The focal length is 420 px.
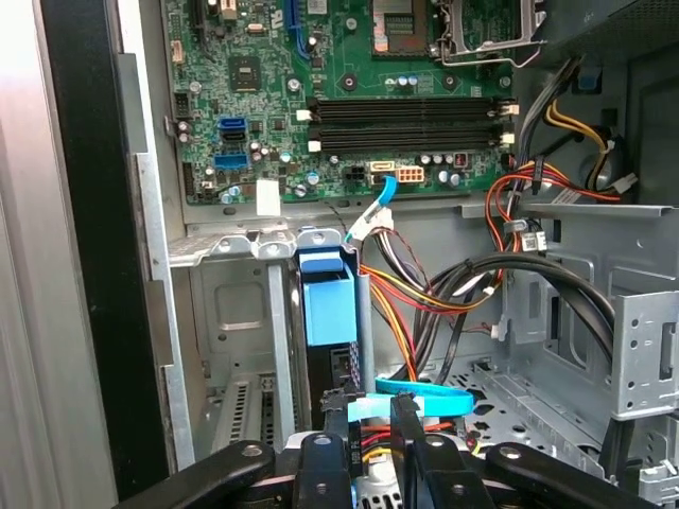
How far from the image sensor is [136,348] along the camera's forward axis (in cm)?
14.6

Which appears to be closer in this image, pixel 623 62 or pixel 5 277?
pixel 5 277

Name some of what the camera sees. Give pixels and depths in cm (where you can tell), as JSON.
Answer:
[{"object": "flat light-blue cable", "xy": [424, 401]}, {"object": "motherboard", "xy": [350, 64], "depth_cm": 29.7}, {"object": "disk", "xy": [326, 302], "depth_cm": 17.3}]

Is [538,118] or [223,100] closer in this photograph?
[223,100]

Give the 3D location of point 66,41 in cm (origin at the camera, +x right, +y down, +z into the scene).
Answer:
(-8.5, -6.8, 12.9)

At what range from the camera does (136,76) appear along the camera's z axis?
0.139 meters

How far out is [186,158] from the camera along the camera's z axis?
288 millimetres

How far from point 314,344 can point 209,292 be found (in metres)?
0.169

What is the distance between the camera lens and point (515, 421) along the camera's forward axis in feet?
0.901

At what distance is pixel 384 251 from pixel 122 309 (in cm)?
19.6

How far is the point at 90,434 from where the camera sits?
0.322 m

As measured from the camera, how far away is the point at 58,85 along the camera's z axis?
13.0 cm

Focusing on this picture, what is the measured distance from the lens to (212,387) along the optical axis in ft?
1.066

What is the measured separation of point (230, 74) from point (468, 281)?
21.6 cm

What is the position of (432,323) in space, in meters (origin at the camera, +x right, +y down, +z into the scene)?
(0.063, 0.043, 0.284)

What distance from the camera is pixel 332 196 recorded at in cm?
30.7

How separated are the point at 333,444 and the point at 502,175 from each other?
0.818ft
